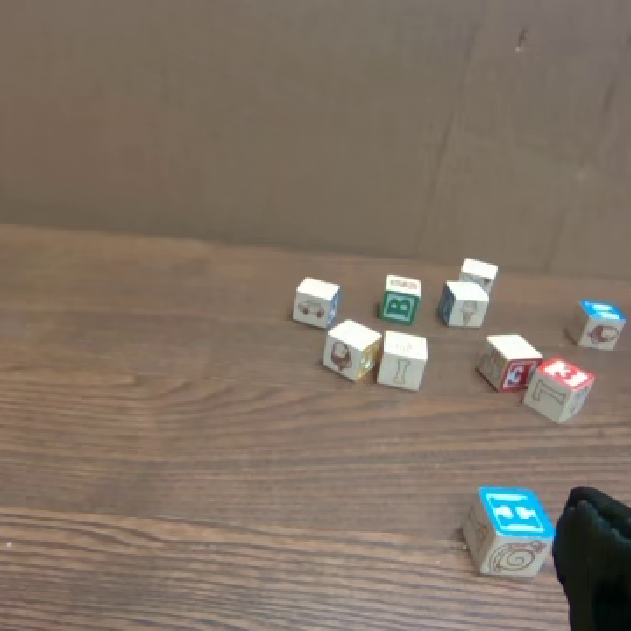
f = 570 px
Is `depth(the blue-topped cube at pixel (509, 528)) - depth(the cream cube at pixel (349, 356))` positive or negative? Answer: negative
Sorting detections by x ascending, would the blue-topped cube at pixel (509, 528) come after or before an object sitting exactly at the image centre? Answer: after
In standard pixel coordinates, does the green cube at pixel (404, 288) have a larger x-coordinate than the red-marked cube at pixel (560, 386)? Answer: no
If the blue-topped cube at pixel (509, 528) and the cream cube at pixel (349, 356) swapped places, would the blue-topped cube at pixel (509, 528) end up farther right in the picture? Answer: no
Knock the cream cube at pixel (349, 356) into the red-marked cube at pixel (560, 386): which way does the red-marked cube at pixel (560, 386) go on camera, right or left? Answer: right
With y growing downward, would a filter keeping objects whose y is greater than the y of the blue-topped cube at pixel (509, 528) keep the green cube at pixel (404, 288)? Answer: no
